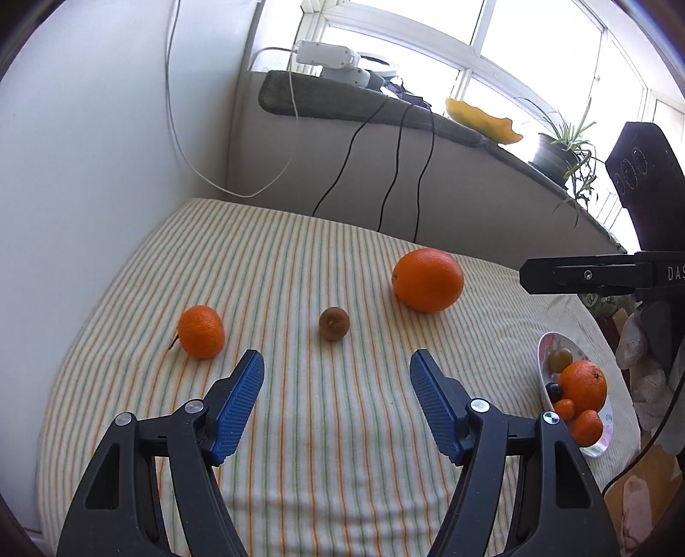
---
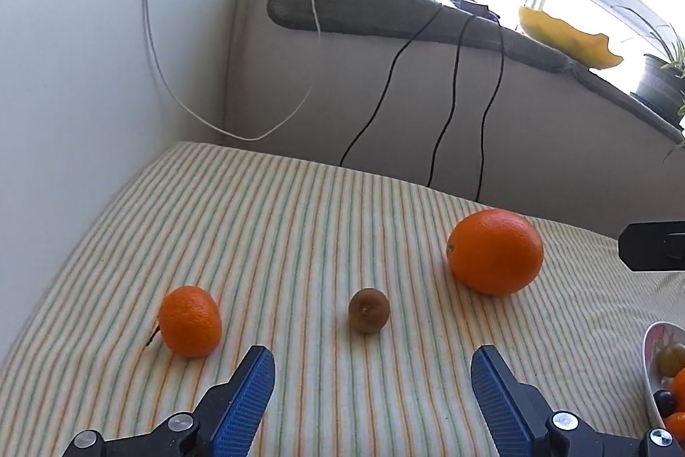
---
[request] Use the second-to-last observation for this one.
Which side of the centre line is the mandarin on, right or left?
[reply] left
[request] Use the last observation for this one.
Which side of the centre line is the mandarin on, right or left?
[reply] left
